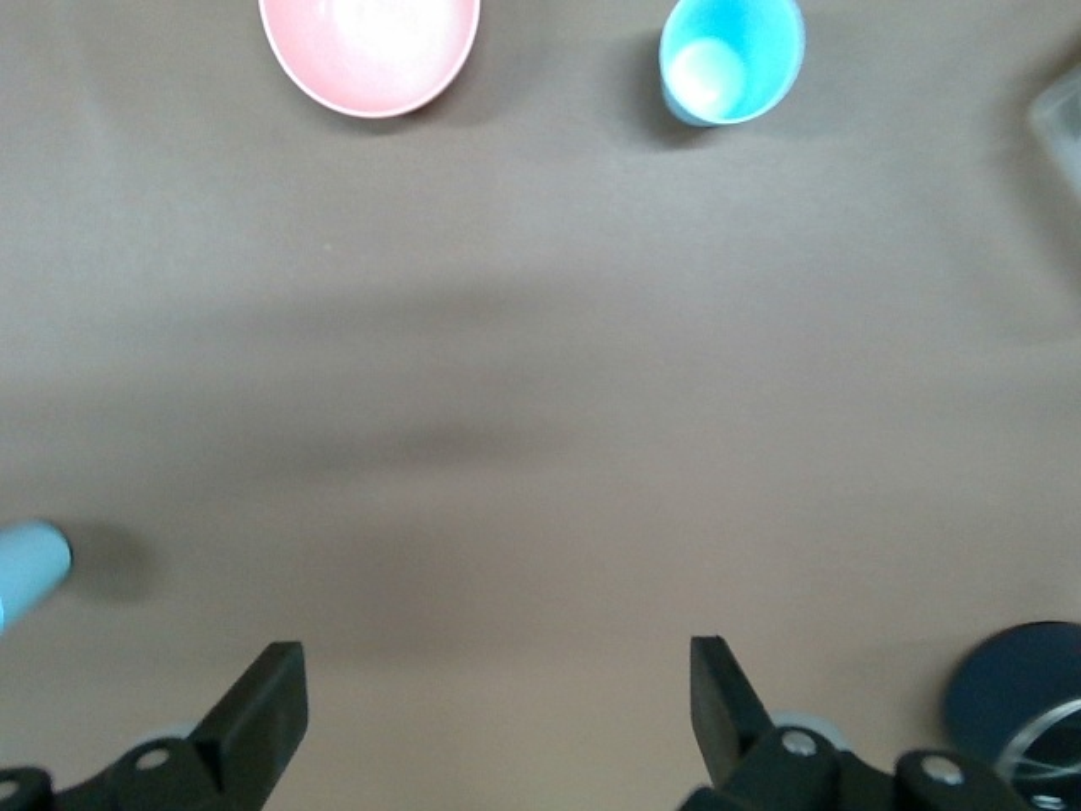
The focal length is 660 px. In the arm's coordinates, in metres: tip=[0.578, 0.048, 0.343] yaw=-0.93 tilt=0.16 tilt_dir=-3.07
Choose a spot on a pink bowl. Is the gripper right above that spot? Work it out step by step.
Pink bowl: pixel (365, 58)
Where the gripper would land: (565, 372)
Gap right in the image ≈ -0.137 m
Gap up in the image ≈ 0.223 m
Image right, in the arm's axes = (cos(yaw), sin(yaw)) = (cos(-0.93), sin(-0.93)) = (0.598, -0.802)
Image up, in the arm's axes = (-sin(yaw), cos(yaw)) = (0.802, 0.598)
Move = gap right × image right + gap up × image up = -0.137 × (0.598, -0.802) + 0.223 × (0.802, 0.598) = (0.097, 0.243) m
New position = tip + move = (0.578, 0.048) + (0.097, 0.243) = (0.675, 0.291) m
Length of the move = √(0.097² + 0.243²) = 0.262 m
Lined up (within 0.02 m)? 0.262 ≥ 0.02, so no
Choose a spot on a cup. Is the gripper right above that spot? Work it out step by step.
Cup: pixel (730, 51)
Where the gripper would land: (565, 372)
Gap right in the image ≈ 0.111 m
Gap up in the image ≈ 0.221 m
Image right, in the arm's axes = (cos(yaw), sin(yaw)) = (cos(-0.93), sin(-0.93)) = (0.598, -0.802)
Image up, in the arm's axes = (-sin(yaw), cos(yaw)) = (0.802, 0.598)
Move = gap right × image right + gap up × image up = 0.111 × (0.598, -0.802) + 0.221 × (0.802, 0.598) = (0.244, 0.043) m
New position = tip + move = (0.578, 0.048) + (0.244, 0.043) = (0.822, 0.091) m
Length of the move = √(0.244² + 0.043²) = 0.248 m
Lined up (within 0.02 m)? 0.248 ≥ 0.02, so no
